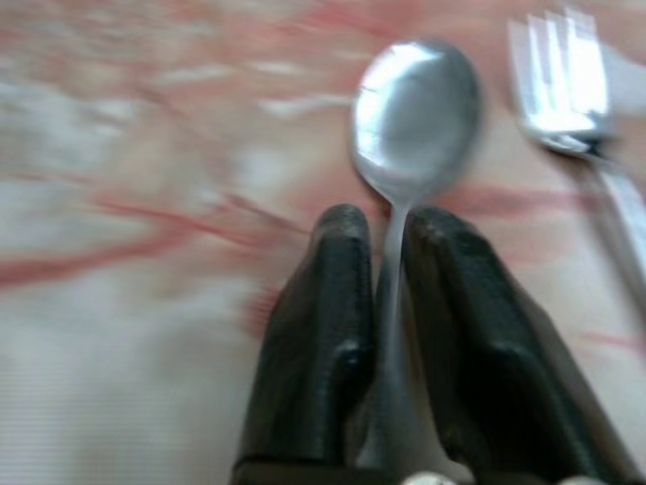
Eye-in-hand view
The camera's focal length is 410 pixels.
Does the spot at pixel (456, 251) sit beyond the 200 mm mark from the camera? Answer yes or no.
No
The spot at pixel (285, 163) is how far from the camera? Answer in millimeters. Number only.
132
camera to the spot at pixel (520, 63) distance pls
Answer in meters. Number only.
0.137
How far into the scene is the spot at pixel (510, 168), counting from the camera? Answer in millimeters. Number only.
119
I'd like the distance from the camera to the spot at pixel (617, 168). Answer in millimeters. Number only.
113
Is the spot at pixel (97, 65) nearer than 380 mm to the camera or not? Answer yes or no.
Yes
